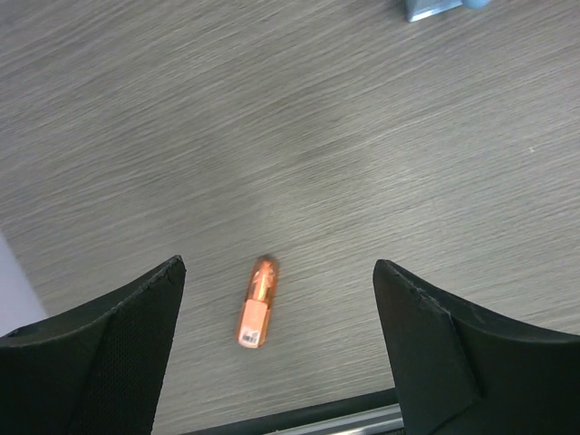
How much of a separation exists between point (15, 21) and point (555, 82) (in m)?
0.42

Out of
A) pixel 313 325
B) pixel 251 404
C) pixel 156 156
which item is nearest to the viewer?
pixel 156 156

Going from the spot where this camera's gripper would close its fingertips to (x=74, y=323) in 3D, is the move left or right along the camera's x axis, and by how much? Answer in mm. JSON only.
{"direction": "left", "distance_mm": 45}

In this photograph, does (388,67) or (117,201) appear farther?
(117,201)

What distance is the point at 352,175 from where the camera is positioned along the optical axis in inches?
11.28

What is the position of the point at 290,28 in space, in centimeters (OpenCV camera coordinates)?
(0.0, -14.4, 26.6)

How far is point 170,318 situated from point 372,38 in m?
0.24

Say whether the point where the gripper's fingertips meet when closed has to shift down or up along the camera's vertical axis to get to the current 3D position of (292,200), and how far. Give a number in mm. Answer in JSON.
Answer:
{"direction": "up", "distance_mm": 34}

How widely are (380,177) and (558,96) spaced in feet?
0.45

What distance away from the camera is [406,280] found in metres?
0.11

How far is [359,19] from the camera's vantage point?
25.8 centimetres

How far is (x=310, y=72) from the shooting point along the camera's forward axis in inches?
10.70

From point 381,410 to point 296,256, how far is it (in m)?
0.17

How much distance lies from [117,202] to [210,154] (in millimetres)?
101

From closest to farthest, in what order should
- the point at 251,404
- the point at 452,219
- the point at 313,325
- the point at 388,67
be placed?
the point at 388,67
the point at 452,219
the point at 313,325
the point at 251,404

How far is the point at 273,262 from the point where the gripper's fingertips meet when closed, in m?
0.17

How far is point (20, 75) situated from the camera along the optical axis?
304 millimetres

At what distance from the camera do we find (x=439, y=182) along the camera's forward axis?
27.9 centimetres

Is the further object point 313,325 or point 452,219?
point 313,325

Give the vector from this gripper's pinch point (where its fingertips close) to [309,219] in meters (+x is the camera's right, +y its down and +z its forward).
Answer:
(0.019, -0.018, 0.152)

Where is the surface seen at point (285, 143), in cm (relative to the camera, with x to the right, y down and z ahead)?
(-0.5, -6.1, 28.8)

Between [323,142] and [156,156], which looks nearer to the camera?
[323,142]

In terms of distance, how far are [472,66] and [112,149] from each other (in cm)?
29.7

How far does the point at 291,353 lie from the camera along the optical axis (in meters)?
0.34

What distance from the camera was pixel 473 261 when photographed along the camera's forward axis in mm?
291

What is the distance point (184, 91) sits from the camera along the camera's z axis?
28.8 centimetres

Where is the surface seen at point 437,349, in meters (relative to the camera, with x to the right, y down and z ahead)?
(0.037, 0.033, 0.089)
